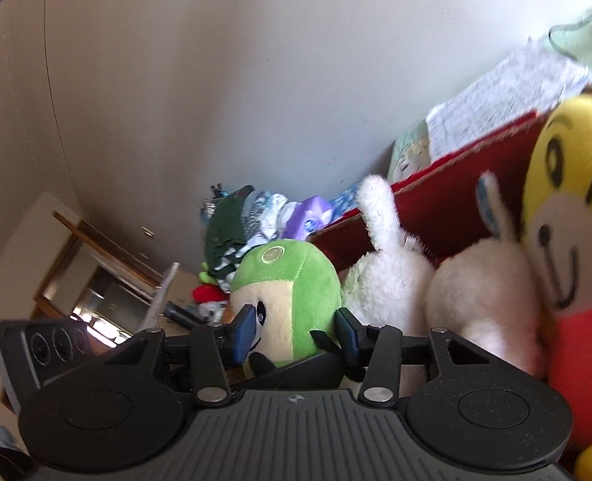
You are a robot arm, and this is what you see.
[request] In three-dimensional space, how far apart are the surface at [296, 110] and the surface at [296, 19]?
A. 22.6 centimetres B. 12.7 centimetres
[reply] A
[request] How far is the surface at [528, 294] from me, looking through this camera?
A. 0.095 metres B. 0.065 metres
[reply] A
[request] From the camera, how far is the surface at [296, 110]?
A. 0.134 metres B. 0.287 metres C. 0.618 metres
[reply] C
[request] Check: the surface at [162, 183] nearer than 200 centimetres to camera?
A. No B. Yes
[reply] B
